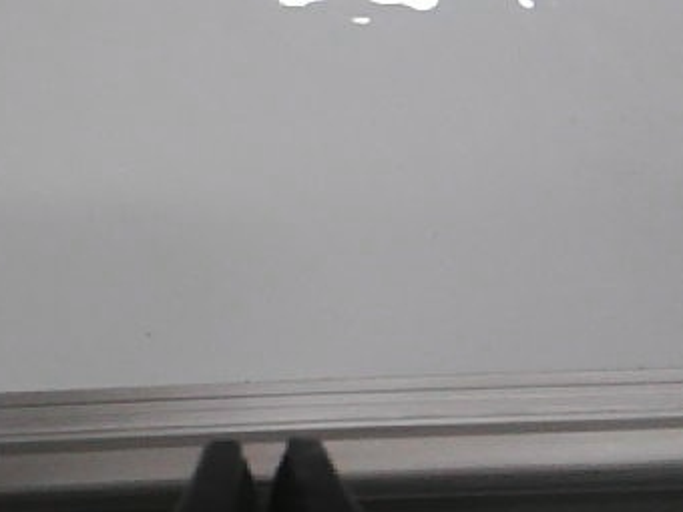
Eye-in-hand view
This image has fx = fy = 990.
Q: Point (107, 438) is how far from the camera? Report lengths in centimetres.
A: Approx. 17.9 centimetres.
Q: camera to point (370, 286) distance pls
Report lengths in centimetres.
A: Approx. 19.0 centimetres.
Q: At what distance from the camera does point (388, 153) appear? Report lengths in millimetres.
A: Approx. 193 millimetres.
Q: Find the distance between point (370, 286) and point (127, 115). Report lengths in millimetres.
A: Approx. 58 millimetres.
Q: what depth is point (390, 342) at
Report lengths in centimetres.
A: Approx. 18.9 centimetres.
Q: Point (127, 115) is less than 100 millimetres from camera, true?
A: No.
